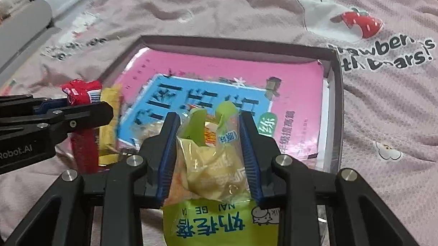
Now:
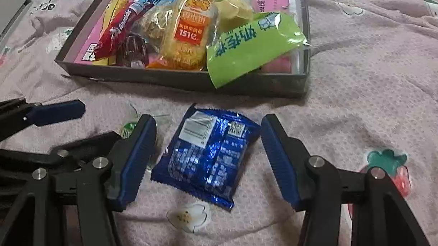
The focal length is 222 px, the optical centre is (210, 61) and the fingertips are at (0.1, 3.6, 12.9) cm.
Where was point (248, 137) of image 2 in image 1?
out of view
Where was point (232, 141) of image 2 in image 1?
out of view
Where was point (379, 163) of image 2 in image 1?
out of view
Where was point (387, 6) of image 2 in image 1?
[426, 141]
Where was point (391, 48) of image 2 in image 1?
[418, 202]
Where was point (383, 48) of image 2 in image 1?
[410, 203]
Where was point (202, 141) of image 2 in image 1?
out of view
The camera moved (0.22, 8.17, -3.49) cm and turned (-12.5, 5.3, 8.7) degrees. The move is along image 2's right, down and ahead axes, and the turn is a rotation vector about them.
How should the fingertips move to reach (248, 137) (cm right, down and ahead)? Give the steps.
Same point in image 1: out of view, so can't triangulate
Depth ≈ 15.1 cm
Right of the camera ≈ 2.7 cm
Down from the camera ≈ 5.4 cm
From the fingertips = (right, down, depth) - fingertips = (2.7, 5.4, 15.1) - (0.1, 3.6, 12.9) = (2.6, 1.8, 2.2) cm
Is that point where the fingertips would close? no
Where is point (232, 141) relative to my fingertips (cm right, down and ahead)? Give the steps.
Same point in image 1: out of view, so can't triangulate
Depth ≈ 14.9 cm
Right of the camera ≈ 1.6 cm
Down from the camera ≈ 5.7 cm
From the fingertips = (right, down, depth) - fingertips = (1.6, 5.7, 14.9) - (0.1, 3.6, 12.9) = (1.5, 2.1, 2.0) cm
Is that point where the fingertips would close? no
